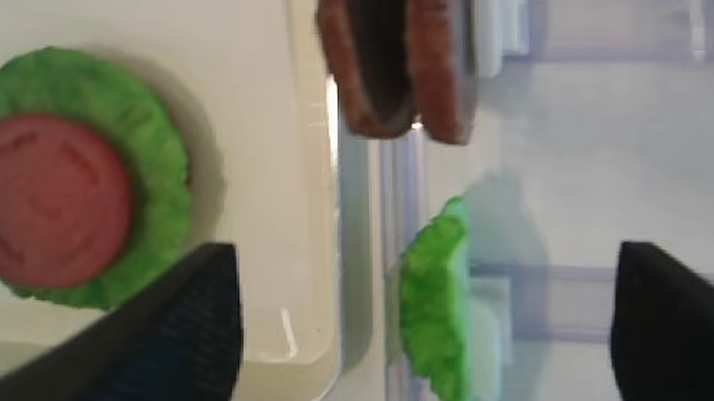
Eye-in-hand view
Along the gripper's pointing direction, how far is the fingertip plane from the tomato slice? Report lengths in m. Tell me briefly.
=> 0.177 meters more.
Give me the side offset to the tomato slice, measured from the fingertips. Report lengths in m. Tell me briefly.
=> 0.165 meters to the left, approximately.
